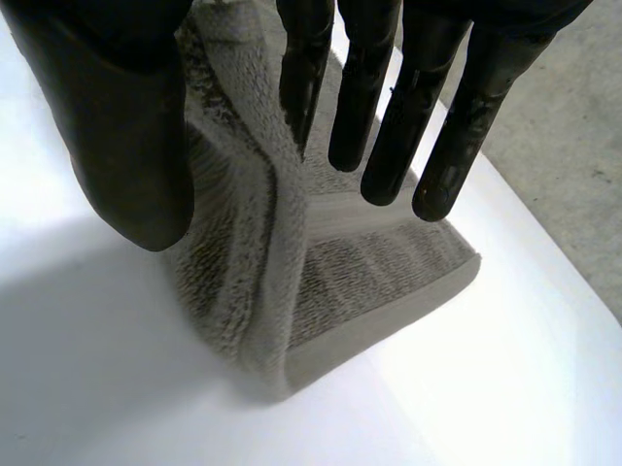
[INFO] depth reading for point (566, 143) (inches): 22.8
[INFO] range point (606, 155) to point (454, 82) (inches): 9.9
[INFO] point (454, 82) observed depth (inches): 25.1
